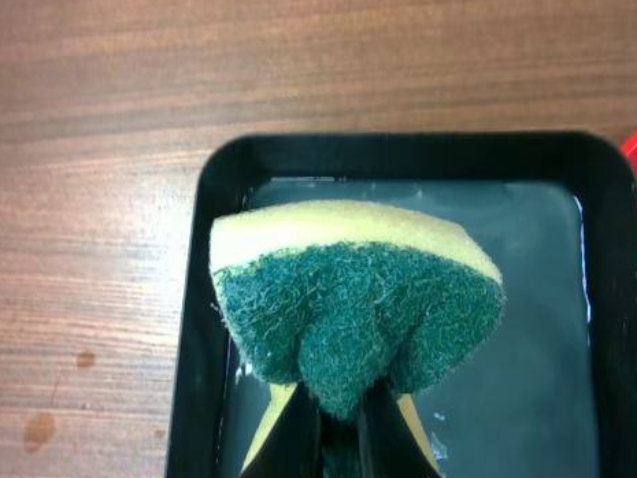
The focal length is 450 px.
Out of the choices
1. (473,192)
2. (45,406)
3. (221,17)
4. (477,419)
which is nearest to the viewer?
(477,419)

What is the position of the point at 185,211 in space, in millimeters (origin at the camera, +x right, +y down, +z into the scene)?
(-73, -15, 249)

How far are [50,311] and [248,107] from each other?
15.7cm

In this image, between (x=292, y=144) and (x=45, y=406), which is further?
(x=45, y=406)

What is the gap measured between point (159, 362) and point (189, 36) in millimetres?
192

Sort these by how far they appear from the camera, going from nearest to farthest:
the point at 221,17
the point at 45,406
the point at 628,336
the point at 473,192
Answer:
the point at 628,336
the point at 473,192
the point at 45,406
the point at 221,17

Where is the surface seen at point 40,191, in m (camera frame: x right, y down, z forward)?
(-0.163, -0.028, 0.269)

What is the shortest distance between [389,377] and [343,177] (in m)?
0.156

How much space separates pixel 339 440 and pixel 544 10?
0.841 ft

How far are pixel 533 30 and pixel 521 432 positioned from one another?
0.207 m

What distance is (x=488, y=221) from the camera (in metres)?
0.214

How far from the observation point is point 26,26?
0.986 ft

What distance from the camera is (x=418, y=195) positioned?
223 mm

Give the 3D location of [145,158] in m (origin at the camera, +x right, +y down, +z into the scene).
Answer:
(-0.099, -0.047, 0.262)

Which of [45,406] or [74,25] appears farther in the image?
[74,25]

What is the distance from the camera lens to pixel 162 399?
22.8cm

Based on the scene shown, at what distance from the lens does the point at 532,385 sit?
0.637 ft

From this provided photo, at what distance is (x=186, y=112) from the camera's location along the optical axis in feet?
0.864

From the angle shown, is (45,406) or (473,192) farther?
(45,406)

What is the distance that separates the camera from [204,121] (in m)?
0.260

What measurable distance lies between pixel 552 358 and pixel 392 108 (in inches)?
5.85

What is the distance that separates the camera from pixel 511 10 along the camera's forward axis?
0.240 metres

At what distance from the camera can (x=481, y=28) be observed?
241mm
